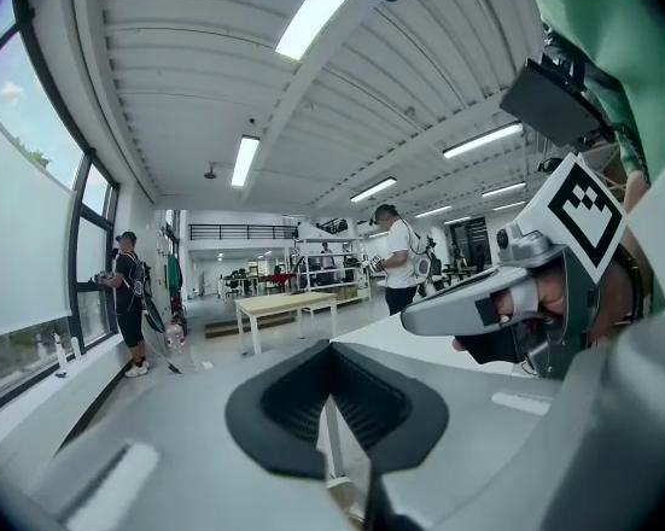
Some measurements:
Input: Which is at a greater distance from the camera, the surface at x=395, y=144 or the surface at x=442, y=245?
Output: The surface at x=442, y=245
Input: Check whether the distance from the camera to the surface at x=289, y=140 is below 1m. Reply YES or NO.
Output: NO
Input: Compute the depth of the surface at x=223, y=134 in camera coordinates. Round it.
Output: 1.8m
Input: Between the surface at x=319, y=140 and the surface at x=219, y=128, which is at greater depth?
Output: The surface at x=319, y=140
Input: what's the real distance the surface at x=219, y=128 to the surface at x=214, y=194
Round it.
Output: 2.1m
